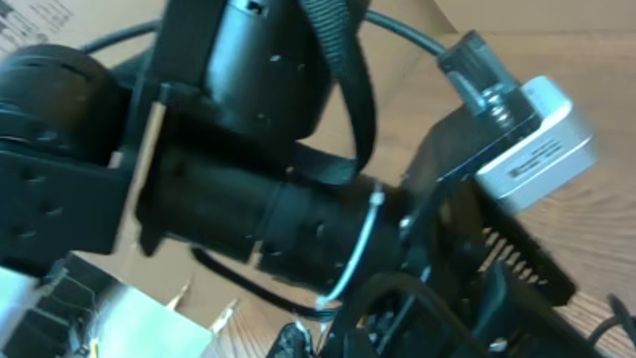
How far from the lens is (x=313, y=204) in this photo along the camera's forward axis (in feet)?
0.677

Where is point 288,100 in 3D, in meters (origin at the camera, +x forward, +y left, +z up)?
(0.183, 0.010, 0.028)

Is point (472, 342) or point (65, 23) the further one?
point (65, 23)

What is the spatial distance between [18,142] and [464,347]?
17.2 cm

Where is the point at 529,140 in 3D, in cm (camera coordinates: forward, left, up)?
(17.7, -7.3, 1.3)

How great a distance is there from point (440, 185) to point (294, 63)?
0.072m

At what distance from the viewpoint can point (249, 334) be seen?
927 millimetres

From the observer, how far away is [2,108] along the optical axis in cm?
17.1

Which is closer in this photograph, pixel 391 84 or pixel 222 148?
pixel 222 148

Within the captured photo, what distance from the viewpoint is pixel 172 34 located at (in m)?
0.173

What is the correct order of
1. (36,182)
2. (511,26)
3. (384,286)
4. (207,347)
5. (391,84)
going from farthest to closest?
(391,84) → (207,347) → (511,26) → (384,286) → (36,182)

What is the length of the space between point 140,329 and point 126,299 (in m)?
0.500

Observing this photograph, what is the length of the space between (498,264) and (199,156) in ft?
0.402

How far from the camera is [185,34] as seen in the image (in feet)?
0.569

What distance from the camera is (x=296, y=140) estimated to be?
0.646 ft

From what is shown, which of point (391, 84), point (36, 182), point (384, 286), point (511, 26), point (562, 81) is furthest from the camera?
point (391, 84)

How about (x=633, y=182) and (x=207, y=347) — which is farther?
(x=207, y=347)

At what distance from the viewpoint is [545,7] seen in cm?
79.0

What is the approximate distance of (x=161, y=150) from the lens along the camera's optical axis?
0.203m

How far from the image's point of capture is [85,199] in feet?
0.589

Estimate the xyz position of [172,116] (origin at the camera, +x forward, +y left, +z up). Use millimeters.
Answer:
(194, 53, 23)

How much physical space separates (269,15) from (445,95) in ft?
2.678

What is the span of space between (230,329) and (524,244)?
2.655 feet
